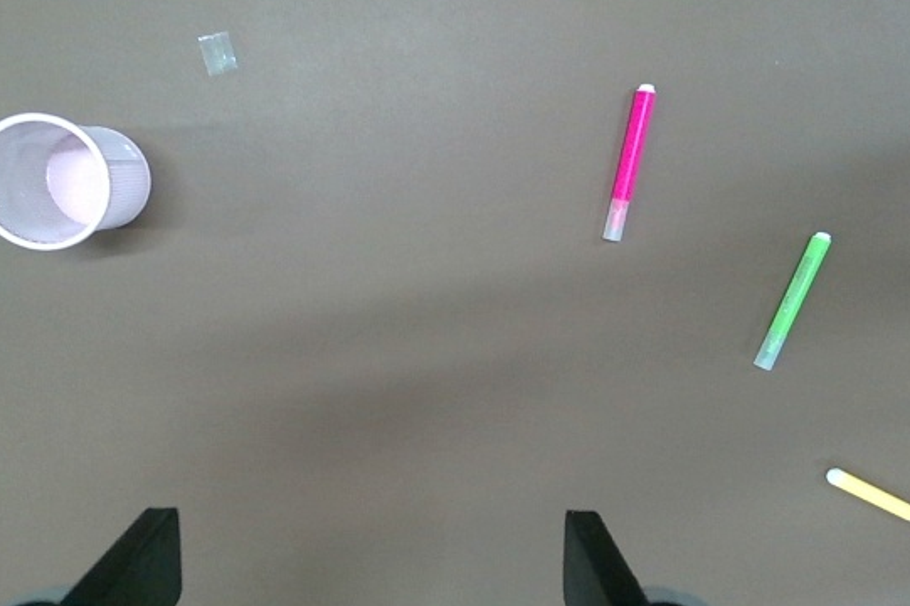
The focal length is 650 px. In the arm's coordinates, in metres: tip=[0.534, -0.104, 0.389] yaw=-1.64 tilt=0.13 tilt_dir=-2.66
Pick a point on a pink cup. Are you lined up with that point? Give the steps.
Pink cup: at (54, 180)
Where the gripper would land: (372, 264)
Error right in the picture ≈ -0.237 m
Error up in the picture ≈ 0.076 m
Picture right, in the arm's axes = (cos(yaw), sin(yaw)) = (cos(-1.64), sin(-1.64)) = (-0.069, -0.998)
Picture up, in the arm's axes = (-sin(yaw), cos(yaw)) = (0.998, -0.069)
Move = error right × picture right + error up × picture up = -0.237 × (-0.069, -0.998) + 0.076 × (0.998, -0.069) = (0.092, 0.231) m
New position = tip + move = (0.534, -0.104) + (0.092, 0.231) = (0.626, 0.127) m
Length of the move = √(0.092² + 0.231²) = 0.249 m
Lined up (within 0.02 m)? 0.249 ≥ 0.02, so no
